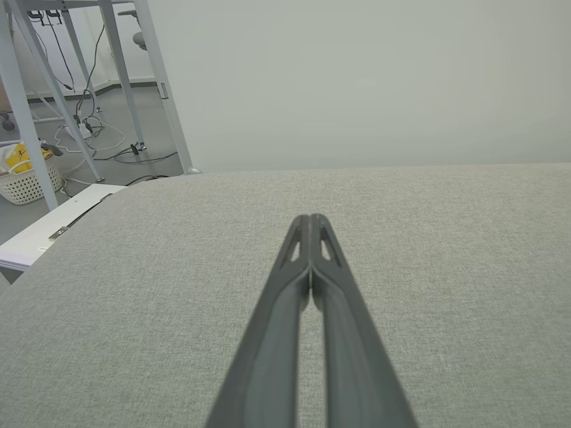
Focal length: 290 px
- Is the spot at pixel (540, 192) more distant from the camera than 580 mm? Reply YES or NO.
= NO
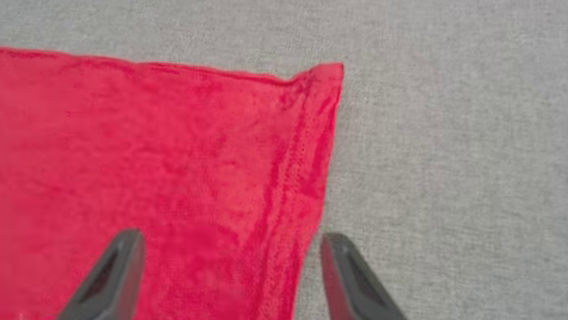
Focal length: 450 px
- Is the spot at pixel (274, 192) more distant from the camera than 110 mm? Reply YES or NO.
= YES
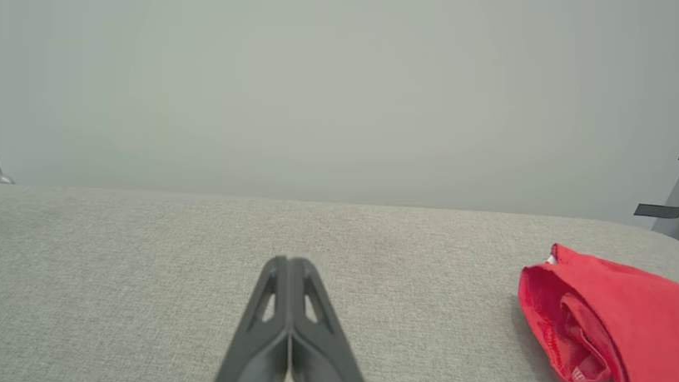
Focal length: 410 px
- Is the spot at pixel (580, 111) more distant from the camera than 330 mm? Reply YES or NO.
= YES
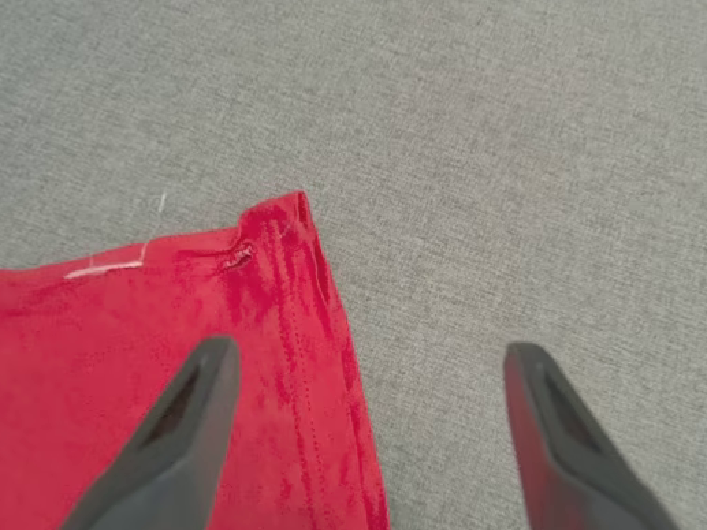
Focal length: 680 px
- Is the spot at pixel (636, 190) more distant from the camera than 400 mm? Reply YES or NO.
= NO
